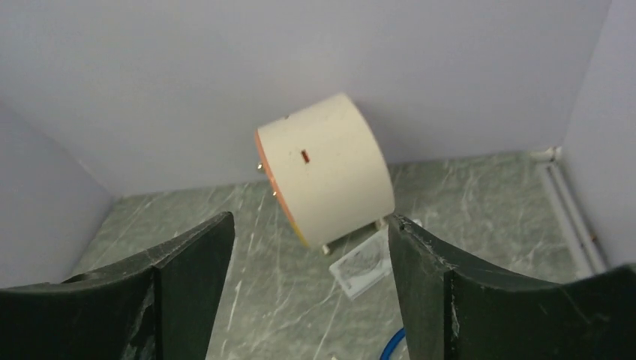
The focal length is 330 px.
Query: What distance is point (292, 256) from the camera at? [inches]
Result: about 26.6 inches
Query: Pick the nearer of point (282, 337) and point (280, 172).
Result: point (280, 172)
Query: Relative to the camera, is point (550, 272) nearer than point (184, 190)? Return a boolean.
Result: true
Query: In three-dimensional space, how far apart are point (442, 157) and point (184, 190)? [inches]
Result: about 27.3 inches
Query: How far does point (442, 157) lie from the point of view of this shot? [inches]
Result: about 28.6 inches
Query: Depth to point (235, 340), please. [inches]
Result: about 23.3 inches
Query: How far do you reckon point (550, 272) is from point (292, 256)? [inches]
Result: about 18.0 inches
